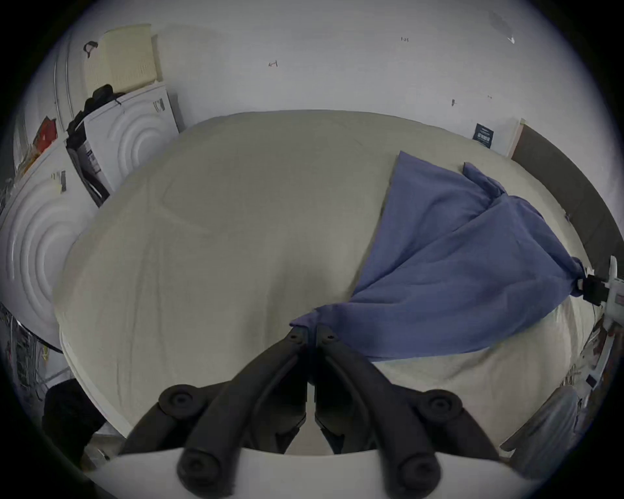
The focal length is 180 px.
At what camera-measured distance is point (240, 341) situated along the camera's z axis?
0.470ft

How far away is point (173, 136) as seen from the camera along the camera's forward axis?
0.713 metres

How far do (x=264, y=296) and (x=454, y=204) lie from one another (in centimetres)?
30.1

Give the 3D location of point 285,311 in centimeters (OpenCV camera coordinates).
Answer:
(-2.5, 5.5, 16.0)

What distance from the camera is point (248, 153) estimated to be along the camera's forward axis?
0.362 metres

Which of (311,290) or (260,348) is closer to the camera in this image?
(260,348)

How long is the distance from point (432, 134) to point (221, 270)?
2.816 feet

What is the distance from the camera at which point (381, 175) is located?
0.288m

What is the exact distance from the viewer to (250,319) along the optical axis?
156 mm

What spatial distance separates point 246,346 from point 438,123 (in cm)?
126.7

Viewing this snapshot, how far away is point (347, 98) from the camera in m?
0.720

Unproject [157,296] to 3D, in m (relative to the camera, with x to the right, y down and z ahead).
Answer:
(-0.187, 0.056, 0.166)

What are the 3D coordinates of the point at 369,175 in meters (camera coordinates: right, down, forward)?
(0.096, -0.127, 0.288)

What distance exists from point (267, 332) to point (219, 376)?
63mm

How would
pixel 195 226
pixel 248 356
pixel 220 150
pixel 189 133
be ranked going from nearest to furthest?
pixel 248 356 < pixel 195 226 < pixel 220 150 < pixel 189 133

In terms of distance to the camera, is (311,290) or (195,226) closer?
(311,290)

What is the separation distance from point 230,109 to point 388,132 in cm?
87.3

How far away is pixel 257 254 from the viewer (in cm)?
19.8

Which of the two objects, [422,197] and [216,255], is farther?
[422,197]

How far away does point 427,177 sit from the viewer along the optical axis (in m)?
0.270

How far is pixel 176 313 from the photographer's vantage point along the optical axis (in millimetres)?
156

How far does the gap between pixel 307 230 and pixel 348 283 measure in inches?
3.16

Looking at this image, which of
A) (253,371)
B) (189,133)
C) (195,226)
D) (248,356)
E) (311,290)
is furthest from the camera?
(189,133)
